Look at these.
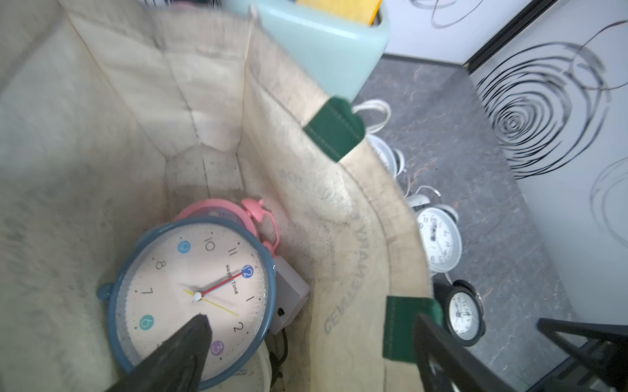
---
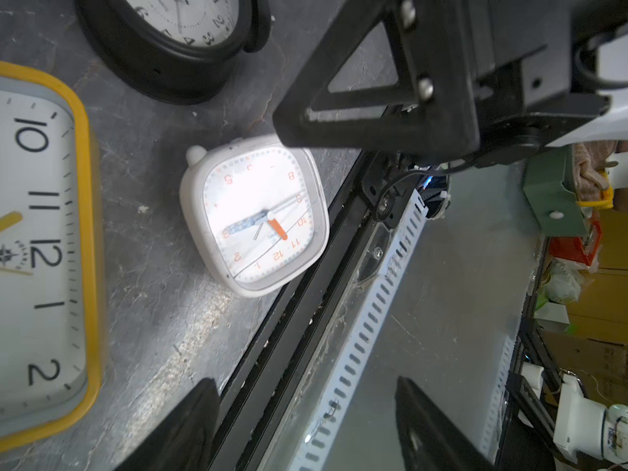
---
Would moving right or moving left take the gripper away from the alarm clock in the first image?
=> left
